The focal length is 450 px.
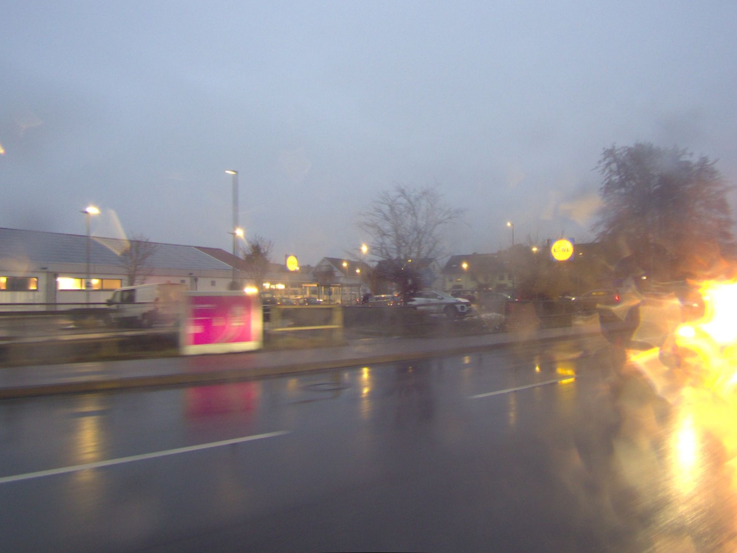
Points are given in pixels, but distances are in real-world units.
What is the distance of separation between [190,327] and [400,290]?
13910 millimetres

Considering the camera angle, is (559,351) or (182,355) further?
(559,351)

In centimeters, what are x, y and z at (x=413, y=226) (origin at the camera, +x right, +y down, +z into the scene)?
(216, -235, 2199)

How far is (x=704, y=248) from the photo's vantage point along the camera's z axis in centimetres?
4231

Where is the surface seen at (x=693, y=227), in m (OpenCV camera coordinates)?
(31.88, -4.65, 44.04)

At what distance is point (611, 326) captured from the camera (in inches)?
735

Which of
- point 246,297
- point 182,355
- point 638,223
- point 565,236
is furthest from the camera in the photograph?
point 638,223

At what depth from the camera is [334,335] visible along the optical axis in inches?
487

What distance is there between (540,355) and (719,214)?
42.4 m

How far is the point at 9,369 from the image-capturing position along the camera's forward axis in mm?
8469

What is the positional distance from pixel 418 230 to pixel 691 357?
1505 centimetres

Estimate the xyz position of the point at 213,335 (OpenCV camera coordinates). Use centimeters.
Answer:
(-364, 133, 1073)

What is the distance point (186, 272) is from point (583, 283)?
134ft

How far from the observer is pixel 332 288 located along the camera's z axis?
136 ft

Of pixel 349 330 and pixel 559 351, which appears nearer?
pixel 349 330

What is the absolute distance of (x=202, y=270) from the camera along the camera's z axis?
45.7 m

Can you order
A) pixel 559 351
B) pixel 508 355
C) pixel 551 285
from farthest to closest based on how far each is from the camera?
1. pixel 551 285
2. pixel 559 351
3. pixel 508 355

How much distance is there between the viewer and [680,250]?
4168cm

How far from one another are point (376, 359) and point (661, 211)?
4606 centimetres

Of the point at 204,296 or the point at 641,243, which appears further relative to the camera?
the point at 641,243

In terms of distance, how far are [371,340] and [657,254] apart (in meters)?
28.5

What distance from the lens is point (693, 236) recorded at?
1627 inches

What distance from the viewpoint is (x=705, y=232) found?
42.8 metres
